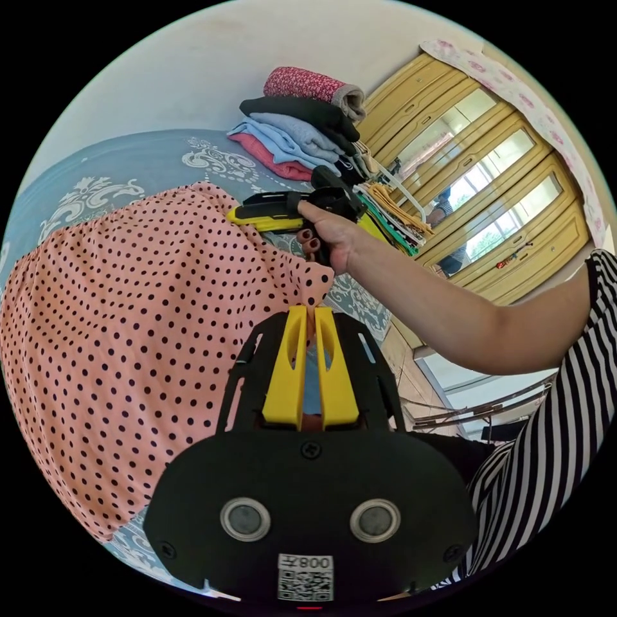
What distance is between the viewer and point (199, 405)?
0.490ft

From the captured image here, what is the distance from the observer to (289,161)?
448 mm

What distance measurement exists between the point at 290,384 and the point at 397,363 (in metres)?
1.670

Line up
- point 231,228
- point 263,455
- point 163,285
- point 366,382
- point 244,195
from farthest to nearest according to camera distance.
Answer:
point 244,195 > point 231,228 > point 163,285 > point 366,382 > point 263,455

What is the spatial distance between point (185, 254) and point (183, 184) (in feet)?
0.774

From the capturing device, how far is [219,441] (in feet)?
0.154

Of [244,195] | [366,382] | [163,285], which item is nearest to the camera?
[366,382]

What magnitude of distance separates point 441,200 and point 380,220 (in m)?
0.801

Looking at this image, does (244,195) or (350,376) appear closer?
(350,376)

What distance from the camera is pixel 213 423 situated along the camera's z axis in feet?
0.490

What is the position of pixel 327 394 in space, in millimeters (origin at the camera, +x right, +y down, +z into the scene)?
(7, 33, 70)

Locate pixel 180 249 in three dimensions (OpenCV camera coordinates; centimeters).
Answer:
(-17.5, -8.8, 19.7)

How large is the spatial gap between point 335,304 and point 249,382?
289mm

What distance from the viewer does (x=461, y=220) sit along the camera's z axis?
34.81 inches

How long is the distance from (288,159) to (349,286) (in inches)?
17.14

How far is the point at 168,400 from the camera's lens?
0.133 meters

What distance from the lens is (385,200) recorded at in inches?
25.30

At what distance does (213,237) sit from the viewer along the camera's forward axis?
229 millimetres

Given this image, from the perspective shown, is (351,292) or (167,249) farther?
(351,292)

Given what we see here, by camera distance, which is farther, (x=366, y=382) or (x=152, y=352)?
(x=152, y=352)

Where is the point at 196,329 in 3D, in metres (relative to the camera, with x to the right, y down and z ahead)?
(-0.130, 0.016, 0.181)

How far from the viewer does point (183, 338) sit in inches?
6.63

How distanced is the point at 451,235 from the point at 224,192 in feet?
4.562
